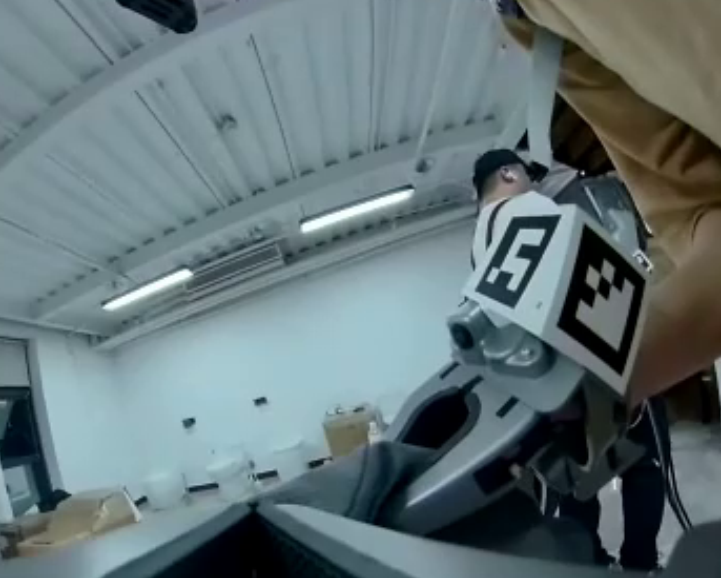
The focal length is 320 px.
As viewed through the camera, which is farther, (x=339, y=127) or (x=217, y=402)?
(x=217, y=402)

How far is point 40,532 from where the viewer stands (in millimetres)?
1115

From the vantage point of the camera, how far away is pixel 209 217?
2.827m

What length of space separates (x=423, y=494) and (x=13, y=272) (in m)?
3.602

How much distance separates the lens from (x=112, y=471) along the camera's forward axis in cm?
286.0

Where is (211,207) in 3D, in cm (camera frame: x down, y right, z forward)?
(-81.9, -133.5, 276.2)

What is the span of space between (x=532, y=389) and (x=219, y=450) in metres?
4.446

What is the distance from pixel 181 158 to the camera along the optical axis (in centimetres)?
209.1

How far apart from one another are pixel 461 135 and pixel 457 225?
165.9cm

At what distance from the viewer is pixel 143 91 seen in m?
1.474

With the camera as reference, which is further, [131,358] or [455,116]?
[131,358]

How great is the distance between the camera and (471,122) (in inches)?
128.01

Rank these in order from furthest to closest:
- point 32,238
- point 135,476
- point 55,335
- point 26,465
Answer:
point 135,476 > point 55,335 > point 26,465 > point 32,238

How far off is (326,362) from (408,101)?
9.876 feet

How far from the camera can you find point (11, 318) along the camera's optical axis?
2.073m

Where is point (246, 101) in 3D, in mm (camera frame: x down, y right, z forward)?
(-1292, -670, 1968)

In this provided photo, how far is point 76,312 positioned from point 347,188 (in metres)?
3.645

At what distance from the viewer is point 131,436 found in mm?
3511

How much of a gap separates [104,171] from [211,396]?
3175 millimetres

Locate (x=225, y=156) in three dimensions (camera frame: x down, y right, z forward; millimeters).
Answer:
(-1077, -976, 2308)

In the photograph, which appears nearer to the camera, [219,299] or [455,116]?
[455,116]

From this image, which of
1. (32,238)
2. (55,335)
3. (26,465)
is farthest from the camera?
(55,335)

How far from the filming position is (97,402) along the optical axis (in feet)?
10.308
